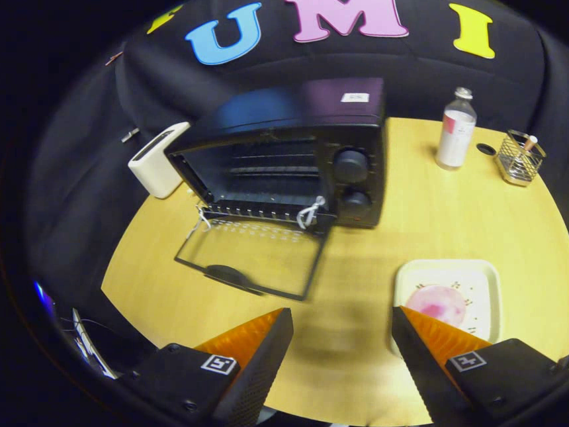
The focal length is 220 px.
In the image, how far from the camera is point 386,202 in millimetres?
340

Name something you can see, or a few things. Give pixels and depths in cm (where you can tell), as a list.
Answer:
- pale tray (480,276): 19.0 cm
- wire basket (519,157)
- bottle (456,131): 28.1 cm
- food (438,304): 19.2 cm
- white box (157,160)
- oven (301,157): 40.4 cm

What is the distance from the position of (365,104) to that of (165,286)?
491 millimetres

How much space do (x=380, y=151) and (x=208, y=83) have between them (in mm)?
857

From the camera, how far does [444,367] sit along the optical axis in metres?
0.047

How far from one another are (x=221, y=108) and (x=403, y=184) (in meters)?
0.382

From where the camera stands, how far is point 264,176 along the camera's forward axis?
44.1cm

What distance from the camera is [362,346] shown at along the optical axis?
202 millimetres

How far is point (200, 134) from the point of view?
294 mm

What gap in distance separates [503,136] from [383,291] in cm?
66.8

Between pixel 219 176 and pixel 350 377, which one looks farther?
pixel 219 176

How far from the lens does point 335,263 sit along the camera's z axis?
0.296 metres

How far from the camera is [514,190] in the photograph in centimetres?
24.2

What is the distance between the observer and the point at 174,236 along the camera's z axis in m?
0.469

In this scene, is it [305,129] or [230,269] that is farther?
[230,269]

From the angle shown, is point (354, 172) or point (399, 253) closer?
point (354, 172)

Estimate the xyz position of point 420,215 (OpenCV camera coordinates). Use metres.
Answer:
(0.214, 0.001, 0.296)

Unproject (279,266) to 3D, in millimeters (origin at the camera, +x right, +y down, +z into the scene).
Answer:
(-10, 92, 323)
